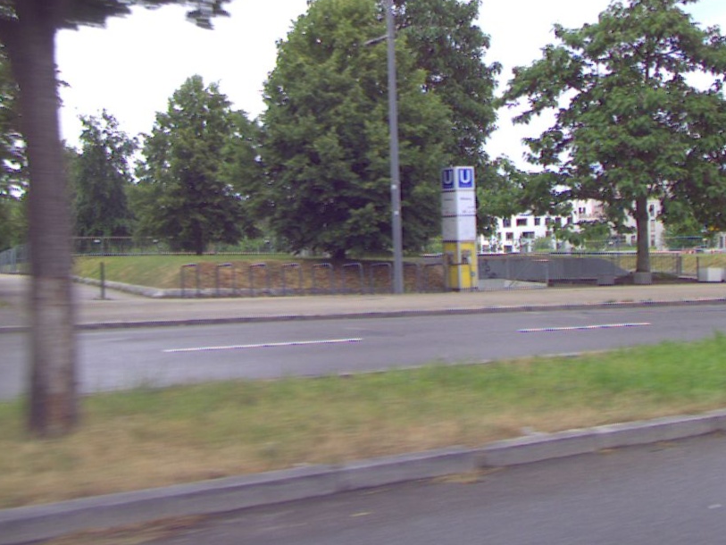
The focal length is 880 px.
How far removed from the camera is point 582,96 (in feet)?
107

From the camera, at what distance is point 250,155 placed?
93.0 ft

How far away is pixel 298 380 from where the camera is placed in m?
7.83

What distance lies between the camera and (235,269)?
82.3 ft

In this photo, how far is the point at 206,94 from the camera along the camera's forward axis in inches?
1684

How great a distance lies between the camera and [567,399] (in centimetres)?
709

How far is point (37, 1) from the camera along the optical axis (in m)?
5.03

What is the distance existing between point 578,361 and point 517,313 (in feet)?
26.4

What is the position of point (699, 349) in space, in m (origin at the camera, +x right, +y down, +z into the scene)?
(3.67, 0.81, 10.11)

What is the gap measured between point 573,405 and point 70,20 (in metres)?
4.56

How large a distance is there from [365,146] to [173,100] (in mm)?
19940

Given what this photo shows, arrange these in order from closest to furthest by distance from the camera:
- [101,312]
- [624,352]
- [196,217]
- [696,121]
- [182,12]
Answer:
[182,12] → [624,352] → [101,312] → [696,121] → [196,217]

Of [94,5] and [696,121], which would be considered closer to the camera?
[94,5]

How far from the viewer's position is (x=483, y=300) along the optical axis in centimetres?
1851

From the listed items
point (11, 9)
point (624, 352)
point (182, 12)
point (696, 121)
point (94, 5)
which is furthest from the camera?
point (696, 121)

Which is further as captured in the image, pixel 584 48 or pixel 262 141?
pixel 584 48

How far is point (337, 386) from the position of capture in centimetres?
739

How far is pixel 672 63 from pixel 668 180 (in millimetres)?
5499

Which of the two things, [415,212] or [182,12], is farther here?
[415,212]

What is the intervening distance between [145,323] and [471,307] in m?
7.10

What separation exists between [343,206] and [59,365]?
25.2 m

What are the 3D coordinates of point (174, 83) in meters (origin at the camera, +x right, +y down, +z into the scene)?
(-9.38, -9.00, 42.63)

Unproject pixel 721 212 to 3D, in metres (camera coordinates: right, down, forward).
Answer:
(12.12, -2.00, 31.13)
